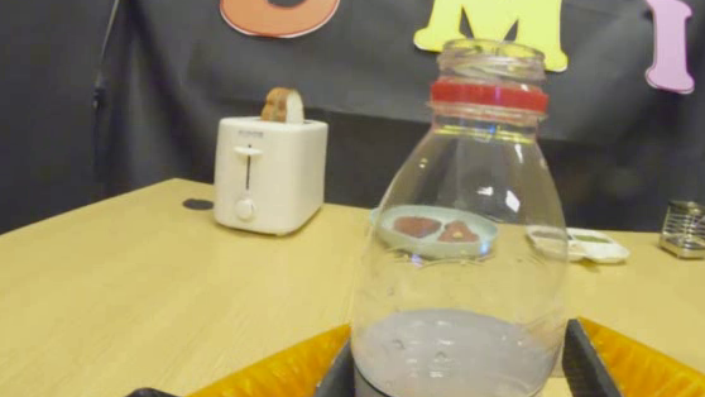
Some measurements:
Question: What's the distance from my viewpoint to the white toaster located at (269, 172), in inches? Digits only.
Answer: 20.5

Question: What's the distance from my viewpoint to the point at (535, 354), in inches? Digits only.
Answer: 3.9

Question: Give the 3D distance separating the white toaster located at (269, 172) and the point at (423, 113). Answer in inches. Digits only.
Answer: 15.7

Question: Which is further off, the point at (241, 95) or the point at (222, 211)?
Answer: point at (241, 95)

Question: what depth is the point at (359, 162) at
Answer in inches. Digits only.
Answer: 31.8

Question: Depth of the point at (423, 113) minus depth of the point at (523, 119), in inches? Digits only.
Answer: 27.4

